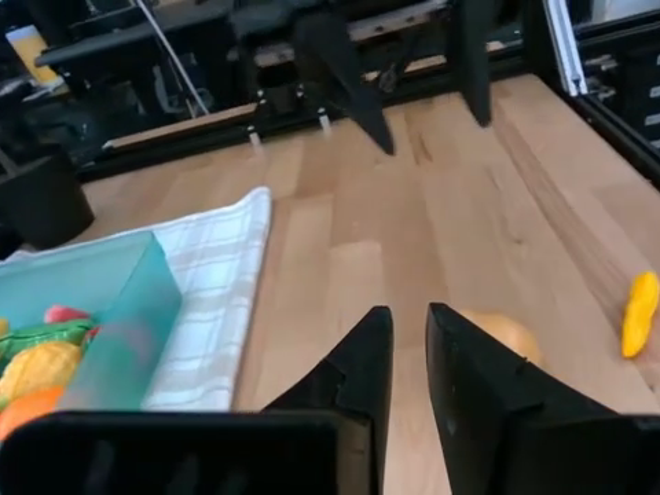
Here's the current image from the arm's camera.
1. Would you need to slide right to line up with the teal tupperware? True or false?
False
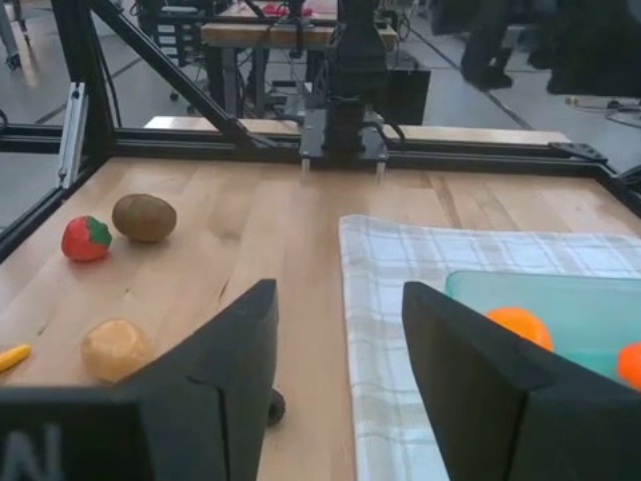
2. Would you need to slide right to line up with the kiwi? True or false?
False
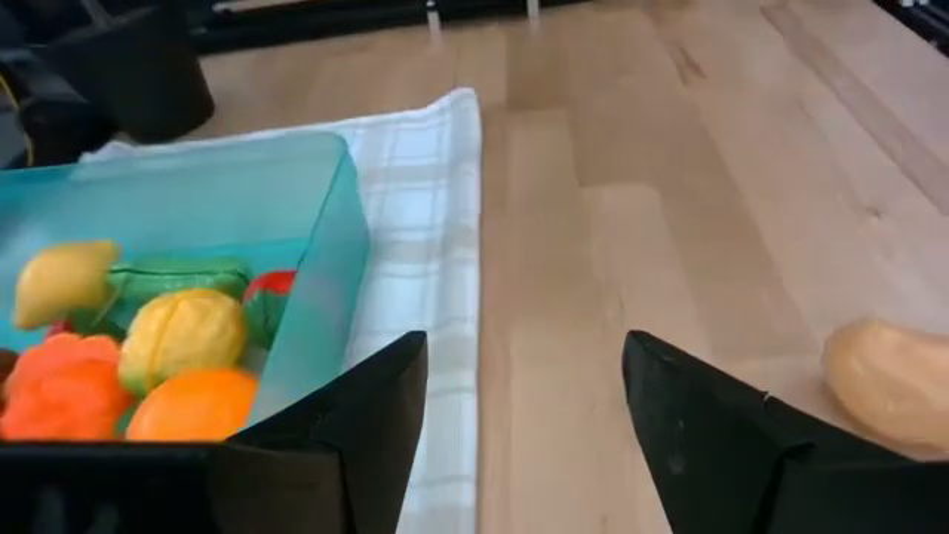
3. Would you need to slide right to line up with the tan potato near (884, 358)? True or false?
True
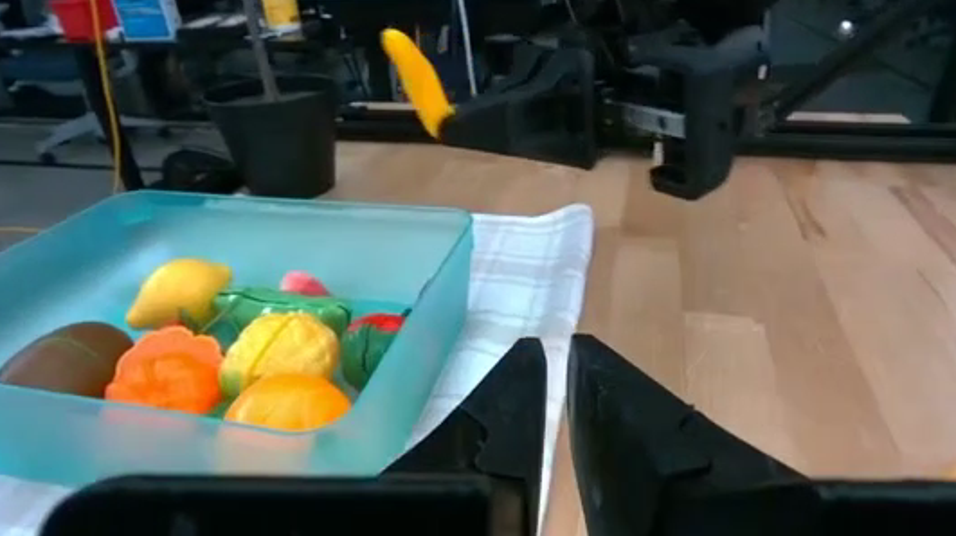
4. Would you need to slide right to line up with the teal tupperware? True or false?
False
